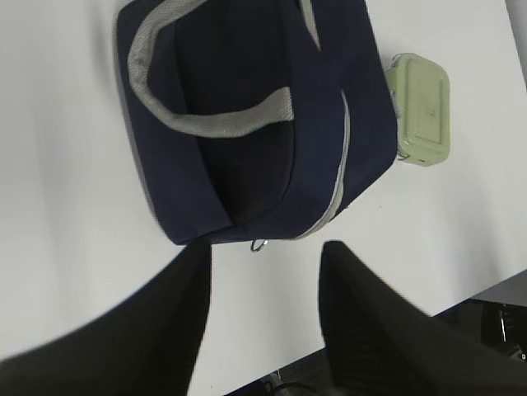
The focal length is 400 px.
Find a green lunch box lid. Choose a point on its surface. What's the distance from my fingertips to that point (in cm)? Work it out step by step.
Where the fingertips would meet: pixel (271, 291), depth ≈ 12.0 cm
Green lunch box lid: pixel (417, 82), depth ≈ 54.5 cm
Forward = object depth - fingertip depth = 54.5 - 12.0 = 42.5 cm
Right of the fingertips ≈ 20.4 cm
Down from the fingertips ≈ -16.8 cm
Distance = √(forward² + right² + down²) = √(42.5² + 20.4² + (-16.8)²) = 50.0 cm
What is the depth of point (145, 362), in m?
0.060
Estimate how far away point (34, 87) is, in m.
0.373
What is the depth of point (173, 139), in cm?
34.4
